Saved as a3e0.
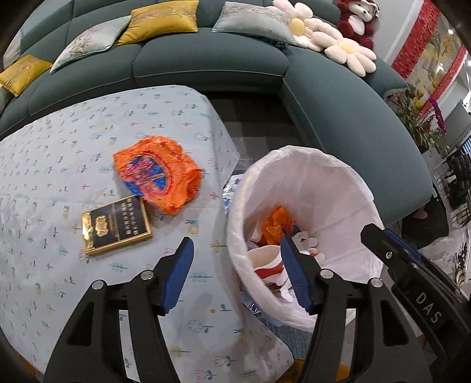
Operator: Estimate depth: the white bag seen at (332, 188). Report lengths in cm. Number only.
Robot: 29.9
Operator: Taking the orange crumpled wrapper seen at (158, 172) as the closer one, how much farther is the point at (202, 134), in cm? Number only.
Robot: 5.5
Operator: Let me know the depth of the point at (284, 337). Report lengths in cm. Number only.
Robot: 49.6
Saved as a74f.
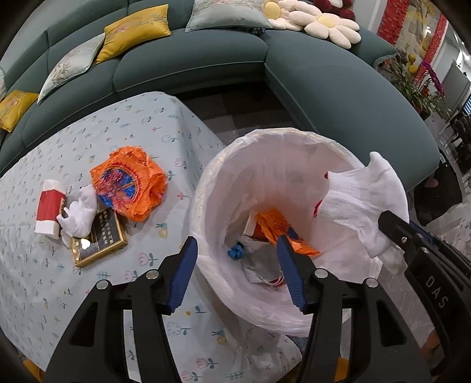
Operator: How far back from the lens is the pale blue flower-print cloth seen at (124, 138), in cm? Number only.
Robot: 25.8
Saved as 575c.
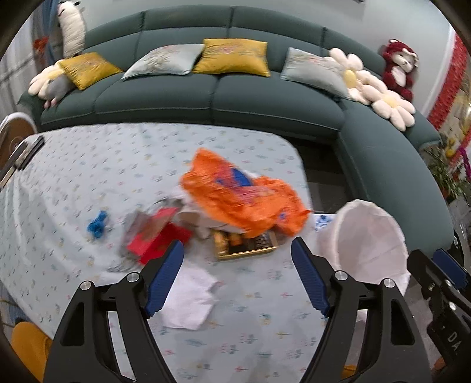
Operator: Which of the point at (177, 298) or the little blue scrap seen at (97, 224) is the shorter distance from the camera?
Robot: point at (177, 298)
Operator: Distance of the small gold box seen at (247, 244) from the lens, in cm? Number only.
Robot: 26.8
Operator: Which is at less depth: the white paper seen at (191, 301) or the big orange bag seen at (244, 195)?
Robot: white paper
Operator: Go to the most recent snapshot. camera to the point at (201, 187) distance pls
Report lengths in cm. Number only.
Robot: 23.2
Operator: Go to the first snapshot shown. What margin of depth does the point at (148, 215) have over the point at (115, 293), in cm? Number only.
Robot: 13.5
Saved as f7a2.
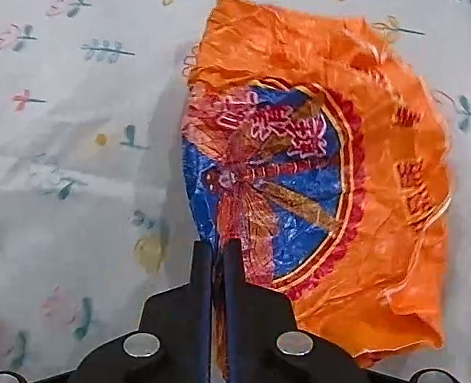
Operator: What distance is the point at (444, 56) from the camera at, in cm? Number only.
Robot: 16.7
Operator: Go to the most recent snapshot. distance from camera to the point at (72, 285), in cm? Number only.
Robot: 15.3
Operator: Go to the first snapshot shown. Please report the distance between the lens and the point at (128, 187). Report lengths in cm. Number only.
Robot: 18.9
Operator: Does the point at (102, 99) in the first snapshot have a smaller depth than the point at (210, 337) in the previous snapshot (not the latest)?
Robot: No.
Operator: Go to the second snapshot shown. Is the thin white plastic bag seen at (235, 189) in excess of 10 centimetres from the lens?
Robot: Yes.
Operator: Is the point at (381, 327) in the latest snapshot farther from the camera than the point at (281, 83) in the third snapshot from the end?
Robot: No.
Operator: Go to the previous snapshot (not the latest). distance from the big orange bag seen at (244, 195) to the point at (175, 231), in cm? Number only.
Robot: 12.7
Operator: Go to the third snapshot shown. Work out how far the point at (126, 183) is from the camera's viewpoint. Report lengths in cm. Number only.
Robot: 32.4
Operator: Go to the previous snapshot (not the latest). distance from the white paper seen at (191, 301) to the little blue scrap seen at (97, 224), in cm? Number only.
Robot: 20.2
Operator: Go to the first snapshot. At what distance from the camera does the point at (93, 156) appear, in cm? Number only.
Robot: 22.1
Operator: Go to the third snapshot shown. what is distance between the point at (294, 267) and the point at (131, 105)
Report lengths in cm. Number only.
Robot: 97.0
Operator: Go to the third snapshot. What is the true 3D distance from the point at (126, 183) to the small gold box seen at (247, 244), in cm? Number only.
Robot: 26.6
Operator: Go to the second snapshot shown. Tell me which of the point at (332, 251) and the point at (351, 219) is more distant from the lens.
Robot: point at (332, 251)
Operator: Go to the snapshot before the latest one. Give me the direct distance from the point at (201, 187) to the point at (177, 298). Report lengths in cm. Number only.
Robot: 15.2
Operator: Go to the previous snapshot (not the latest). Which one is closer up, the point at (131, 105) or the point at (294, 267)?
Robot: point at (294, 267)
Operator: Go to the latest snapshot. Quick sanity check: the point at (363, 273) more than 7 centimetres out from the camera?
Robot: Yes.
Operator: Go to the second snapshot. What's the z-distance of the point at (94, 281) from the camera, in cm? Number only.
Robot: 15.7
